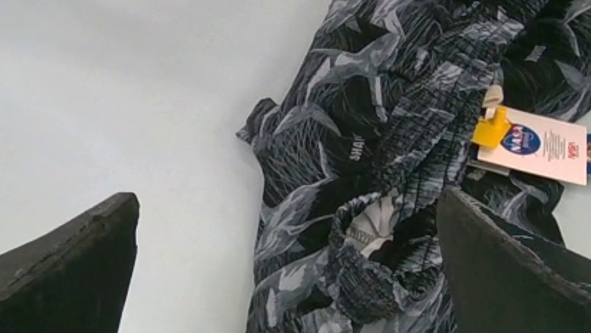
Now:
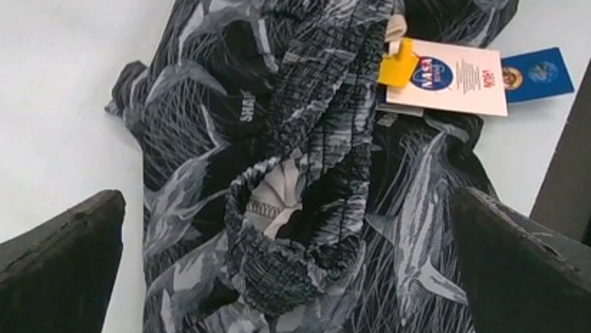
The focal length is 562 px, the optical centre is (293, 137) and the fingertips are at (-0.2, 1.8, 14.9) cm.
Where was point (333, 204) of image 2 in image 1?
[420, 239]
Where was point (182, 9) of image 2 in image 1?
[313, 60]
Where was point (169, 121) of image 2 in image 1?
[291, 151]
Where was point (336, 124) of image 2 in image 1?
[431, 172]
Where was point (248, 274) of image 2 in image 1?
[343, 285]
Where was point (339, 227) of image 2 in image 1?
[423, 258]
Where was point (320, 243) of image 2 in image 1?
[405, 269]
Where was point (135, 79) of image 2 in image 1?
[266, 113]
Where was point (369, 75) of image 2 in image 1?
[464, 134]
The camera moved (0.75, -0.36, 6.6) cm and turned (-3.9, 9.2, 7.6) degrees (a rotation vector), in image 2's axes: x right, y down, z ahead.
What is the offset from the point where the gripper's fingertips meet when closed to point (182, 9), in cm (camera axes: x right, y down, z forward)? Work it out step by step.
Match in image 1: (313, 60)
Lens distortion: small
Without the rotation = (313, 60) rotated by (3.9, -9.2, -7.6) degrees = (209, 24)
Shift in x = 209 − 182 = 27 px
Pixels from centre = 209 − 293 = -84 px
Depth = (focal length × move right − pixels from centre × move ahead) / shift = (562 × 0.75 − (-84) × 6.6) / 27 = (421.5 − (-554.4)) / 27 = 975.9 / 27 = 36.1 cm
Right of the camera = (x − centre x) × depth / focal length = (182 − 293) × 36.1 / 562 = -7.1 cm
Down from the camera = (y − centre y) × depth / focal length = (9 − 137) × 36.1 / 562 = -8.2 cm
Offset = (right, down, depth) − fingertips = (-7.1, -8.2, 36.1) − (-0.2, 1.8, 14.9) = (-6.9, -10.0, 21.2) cm
If I closed now, would that point be between the fingertips? no
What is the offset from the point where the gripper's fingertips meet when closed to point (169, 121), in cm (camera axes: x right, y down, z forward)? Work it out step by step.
Match in image 1: (291, 151)
Lens distortion: small
Without the rotation = (291, 151) rotated by (3.9, -9.2, -7.6) degrees = (199, 119)
Shift in x = 199 − 169 = 30 px
Pixels from centre = 199 − 293 = -94 px
Depth = (focal length × move right − pixels from centre × move ahead) / shift = (562 × 0.75 − (-94) × 6.6) / 30 = (421.5 − (-620.4)) / 30 = 1041.9 / 30 = 34.7 cm
Right of the camera = (x − centre x) × depth / focal length = (169 − 293) × 34.7 / 562 = -7.7 cm
Down from the camera = (y − centre y) × depth / focal length = (121 − 137) × 34.7 / 562 = -1.0 cm
Offset = (right, down, depth) − fingertips = (-7.7, -1.0, 34.7) − (-0.2, 1.8, 14.9) = (-7.5, -2.8, 19.8) cm
If I closed now, would that point be between the fingertips? no
